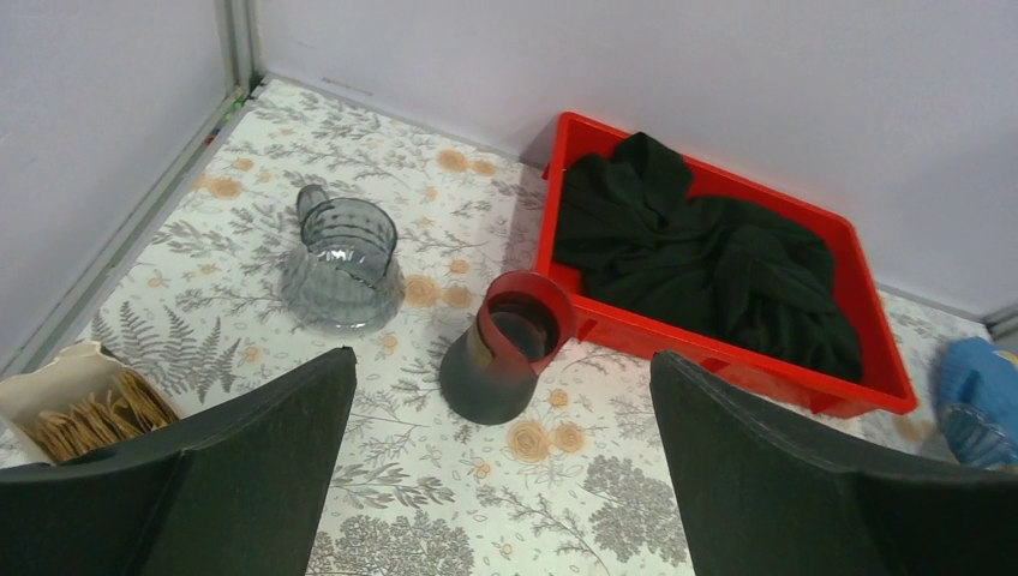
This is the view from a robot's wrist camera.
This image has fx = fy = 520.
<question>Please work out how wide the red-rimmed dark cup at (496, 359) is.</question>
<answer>About 6.3 cm, judging by the image.</answer>
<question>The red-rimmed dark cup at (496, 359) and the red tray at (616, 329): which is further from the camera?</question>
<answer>The red tray, I'd say.</answer>
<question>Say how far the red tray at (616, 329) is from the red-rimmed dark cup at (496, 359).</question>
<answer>~17.4 cm</answer>
